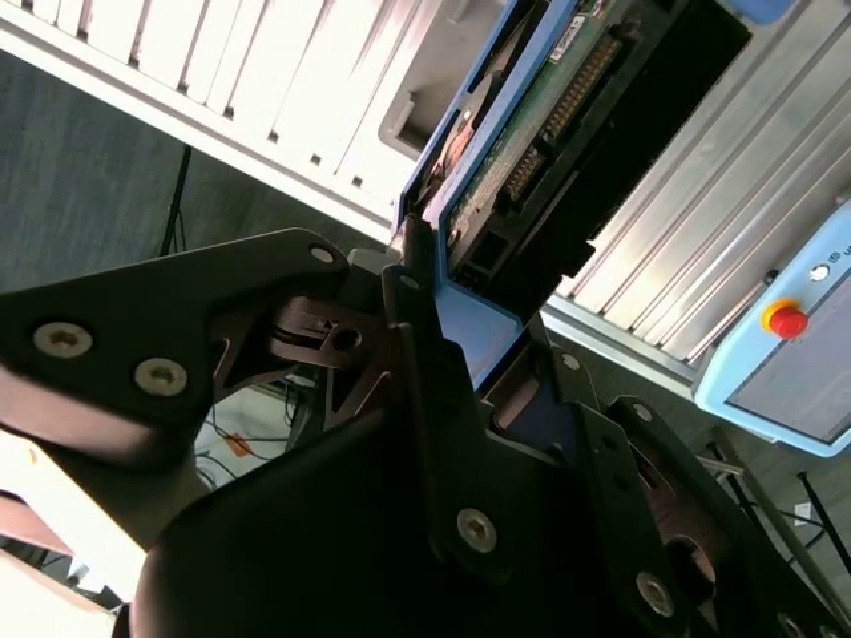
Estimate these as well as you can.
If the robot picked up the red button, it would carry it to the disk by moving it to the left in the frame.
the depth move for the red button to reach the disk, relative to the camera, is closer
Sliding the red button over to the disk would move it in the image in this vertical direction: up.
